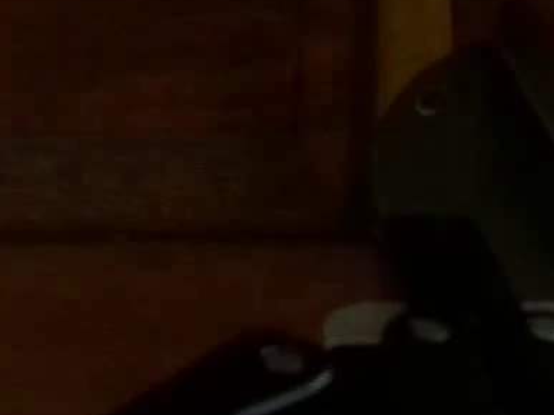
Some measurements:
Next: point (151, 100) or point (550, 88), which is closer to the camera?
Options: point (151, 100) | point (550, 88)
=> point (550, 88)
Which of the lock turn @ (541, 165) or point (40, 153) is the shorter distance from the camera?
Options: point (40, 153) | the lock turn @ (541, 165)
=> the lock turn @ (541, 165)
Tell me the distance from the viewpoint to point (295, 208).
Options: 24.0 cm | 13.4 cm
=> 24.0 cm
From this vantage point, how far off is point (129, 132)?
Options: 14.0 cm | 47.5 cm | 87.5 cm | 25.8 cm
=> 25.8 cm
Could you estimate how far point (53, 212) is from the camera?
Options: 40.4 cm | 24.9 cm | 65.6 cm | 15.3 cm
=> 24.9 cm
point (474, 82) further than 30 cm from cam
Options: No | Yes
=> No
